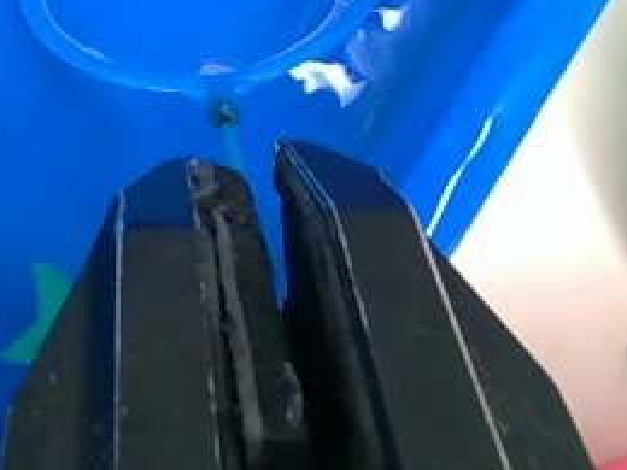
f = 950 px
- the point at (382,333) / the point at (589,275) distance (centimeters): 14.9
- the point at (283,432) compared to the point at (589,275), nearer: point at (283,432)
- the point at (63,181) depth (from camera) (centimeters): 18.0
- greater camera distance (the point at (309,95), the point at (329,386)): point at (309,95)
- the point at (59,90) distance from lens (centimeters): 18.2
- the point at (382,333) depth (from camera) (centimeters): 6.6
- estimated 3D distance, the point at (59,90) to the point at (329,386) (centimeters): 13.1
